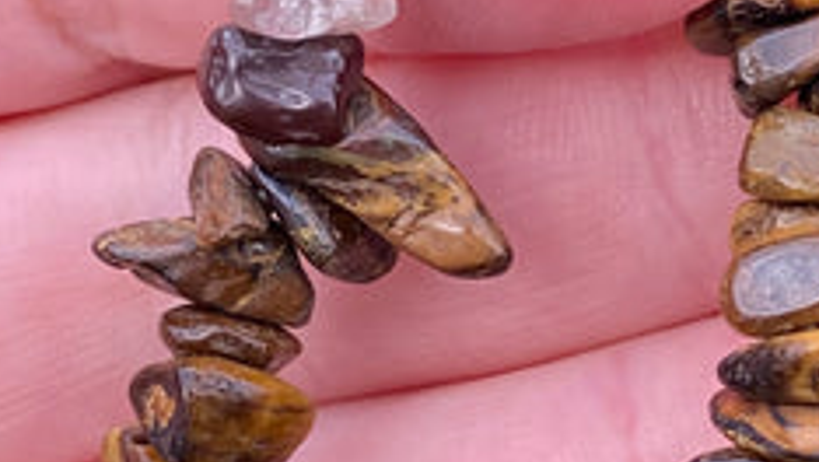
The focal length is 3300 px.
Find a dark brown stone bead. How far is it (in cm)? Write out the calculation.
Pixel: (400, 187)
Opposite edges: (267, 148), (509, 264)
Span in the image = sqrt((509 - 267)^2 + (264 - 148)^2) = 268 px
Physical span ≈ 1.4 cm
Depth = focal length * physical span / span in the image = 3300 * 1.4 / 268 = 17.2 cm
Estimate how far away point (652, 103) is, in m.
0.178
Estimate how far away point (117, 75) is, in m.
0.186
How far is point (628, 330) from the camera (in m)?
0.185
